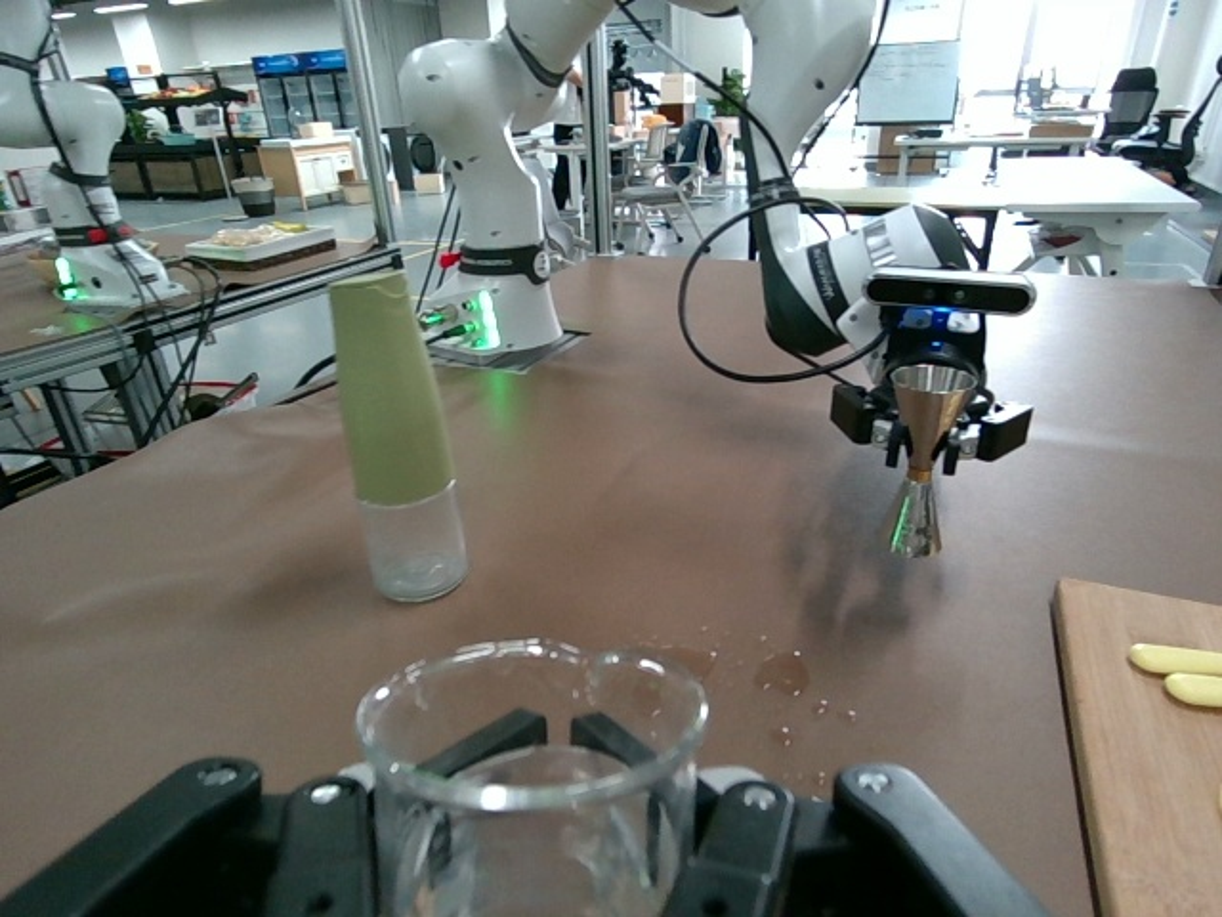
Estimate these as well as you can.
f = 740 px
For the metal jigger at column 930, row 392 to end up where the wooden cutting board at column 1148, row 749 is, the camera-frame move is 8.3 cm right, 19.2 cm down and 7.2 cm back.
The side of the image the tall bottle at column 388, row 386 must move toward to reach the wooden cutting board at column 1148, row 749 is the right.
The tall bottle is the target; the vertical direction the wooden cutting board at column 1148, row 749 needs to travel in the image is up.
